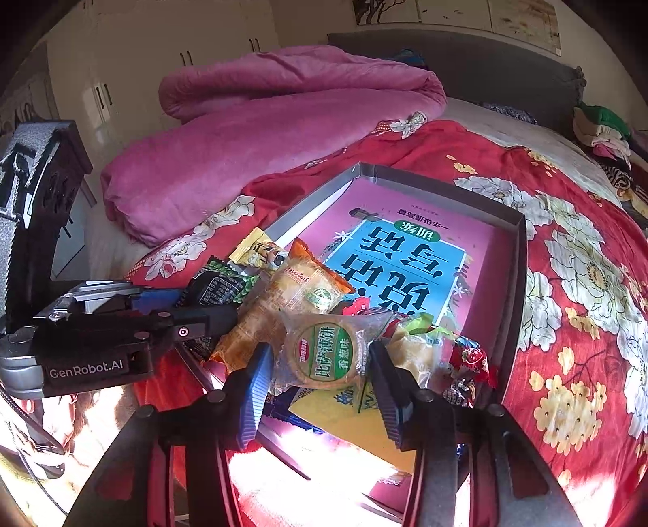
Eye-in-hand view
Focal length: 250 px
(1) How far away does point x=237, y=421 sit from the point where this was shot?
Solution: roughly 67 mm
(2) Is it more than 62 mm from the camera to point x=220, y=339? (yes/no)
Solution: yes
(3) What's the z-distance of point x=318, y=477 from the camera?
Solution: roughly 112 mm
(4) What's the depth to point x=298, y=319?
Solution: roughly 123 mm
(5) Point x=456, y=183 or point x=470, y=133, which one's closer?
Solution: point x=456, y=183
